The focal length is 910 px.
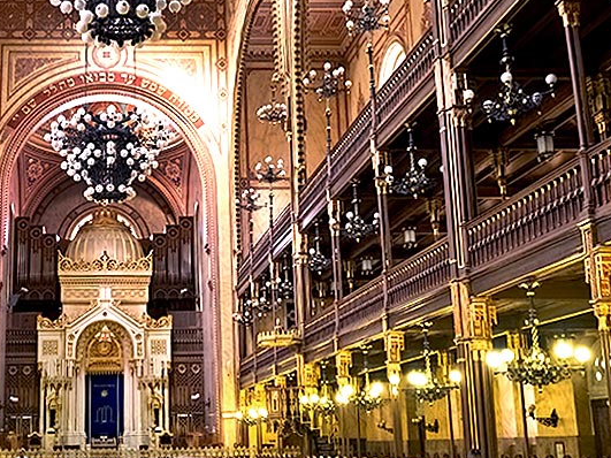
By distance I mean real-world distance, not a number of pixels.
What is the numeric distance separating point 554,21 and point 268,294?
53.4 feet

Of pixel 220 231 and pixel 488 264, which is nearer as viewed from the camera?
pixel 488 264

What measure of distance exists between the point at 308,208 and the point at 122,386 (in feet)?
62.9

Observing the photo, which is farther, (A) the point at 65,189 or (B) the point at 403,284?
(A) the point at 65,189

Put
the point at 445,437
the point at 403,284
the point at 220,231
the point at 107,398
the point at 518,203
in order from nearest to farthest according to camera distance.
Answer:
1. the point at 518,203
2. the point at 403,284
3. the point at 445,437
4. the point at 220,231
5. the point at 107,398

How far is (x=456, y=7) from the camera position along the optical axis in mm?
14603

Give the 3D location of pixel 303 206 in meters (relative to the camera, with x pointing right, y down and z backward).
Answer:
(-0.08, -0.60, -24.19)

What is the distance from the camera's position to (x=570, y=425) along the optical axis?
19342mm

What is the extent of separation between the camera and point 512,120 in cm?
1324

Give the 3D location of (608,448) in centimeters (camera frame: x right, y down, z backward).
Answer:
(586, 426, -1855)

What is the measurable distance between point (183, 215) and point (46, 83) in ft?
41.0

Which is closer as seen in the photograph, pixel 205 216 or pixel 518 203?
pixel 518 203

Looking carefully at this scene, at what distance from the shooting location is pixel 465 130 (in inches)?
573

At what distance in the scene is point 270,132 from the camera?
109 ft

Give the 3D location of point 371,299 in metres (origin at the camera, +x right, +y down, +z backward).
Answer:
(1.33, 1.45, -19.03)

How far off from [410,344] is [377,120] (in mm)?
6123

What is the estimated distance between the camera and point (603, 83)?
1505cm

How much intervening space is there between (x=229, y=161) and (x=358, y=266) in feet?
20.7

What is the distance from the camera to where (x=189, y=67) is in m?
32.5

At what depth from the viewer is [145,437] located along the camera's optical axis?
3626 cm

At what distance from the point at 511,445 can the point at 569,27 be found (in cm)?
1223

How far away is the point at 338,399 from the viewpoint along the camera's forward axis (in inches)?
823

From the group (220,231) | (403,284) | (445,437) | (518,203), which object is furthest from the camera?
(220,231)
